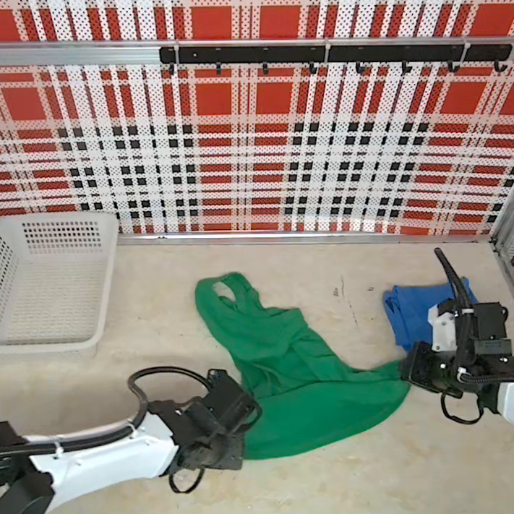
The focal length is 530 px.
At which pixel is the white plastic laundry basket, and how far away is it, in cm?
(41, 283), 115.2 cm
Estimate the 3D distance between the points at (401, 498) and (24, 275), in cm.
87.1
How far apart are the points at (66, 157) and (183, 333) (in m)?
0.445
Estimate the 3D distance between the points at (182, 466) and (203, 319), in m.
0.475
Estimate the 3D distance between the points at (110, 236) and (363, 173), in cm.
56.8
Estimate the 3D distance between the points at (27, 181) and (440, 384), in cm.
91.9
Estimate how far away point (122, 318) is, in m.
1.100
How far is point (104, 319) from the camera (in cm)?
97.3
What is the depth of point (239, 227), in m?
1.282
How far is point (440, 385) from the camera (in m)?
0.785
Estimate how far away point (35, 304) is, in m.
1.102
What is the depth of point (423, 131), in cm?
107.6
